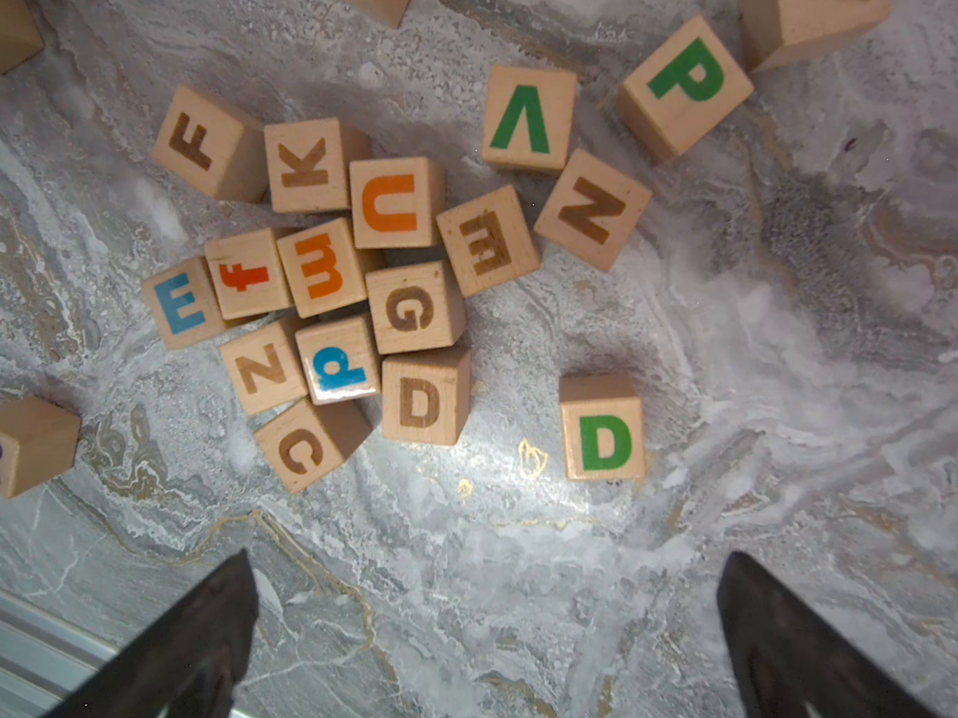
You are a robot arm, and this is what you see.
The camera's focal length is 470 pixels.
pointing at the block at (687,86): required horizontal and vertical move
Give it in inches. You'd go 2.6 inches to the right and 3.2 inches up.
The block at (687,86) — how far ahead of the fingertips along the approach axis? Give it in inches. 4.1 inches more.
